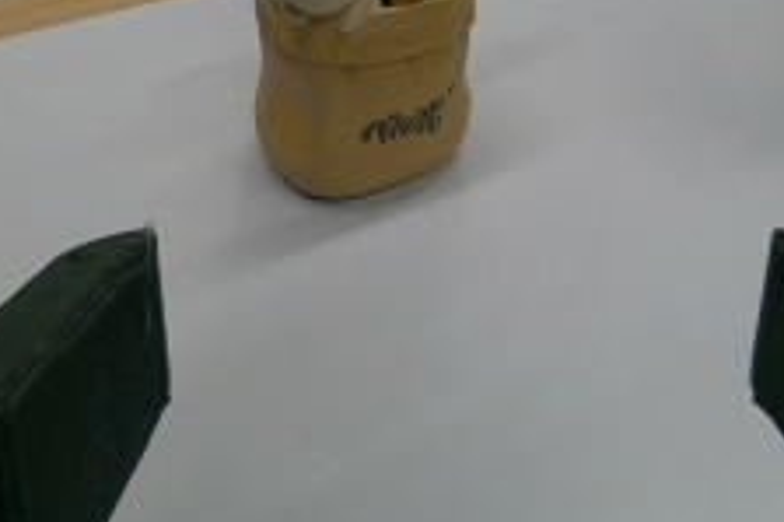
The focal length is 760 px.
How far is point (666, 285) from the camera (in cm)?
26.4
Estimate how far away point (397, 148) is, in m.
0.28
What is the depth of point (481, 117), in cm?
33.6
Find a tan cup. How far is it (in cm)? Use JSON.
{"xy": [362, 92], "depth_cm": 26.3}
